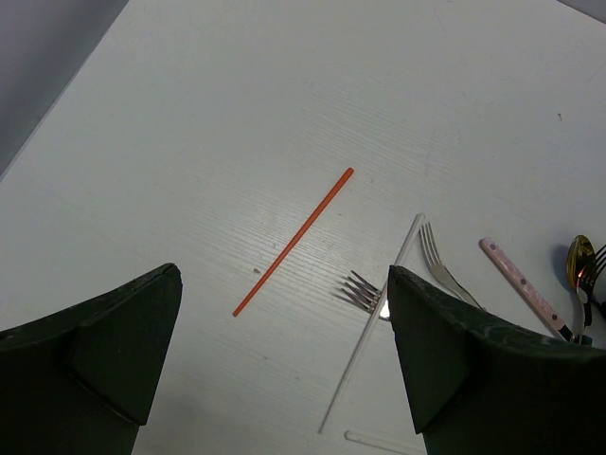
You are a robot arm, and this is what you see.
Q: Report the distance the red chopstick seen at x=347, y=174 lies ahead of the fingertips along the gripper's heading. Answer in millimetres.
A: 209 millimetres.
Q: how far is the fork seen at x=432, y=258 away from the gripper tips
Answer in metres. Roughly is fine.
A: 0.27 metres.
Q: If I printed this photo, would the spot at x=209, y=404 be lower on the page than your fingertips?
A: Yes.
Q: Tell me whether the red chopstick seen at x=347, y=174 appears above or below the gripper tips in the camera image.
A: Above.
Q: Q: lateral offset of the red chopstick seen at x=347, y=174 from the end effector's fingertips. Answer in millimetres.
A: Right: 58 millimetres.
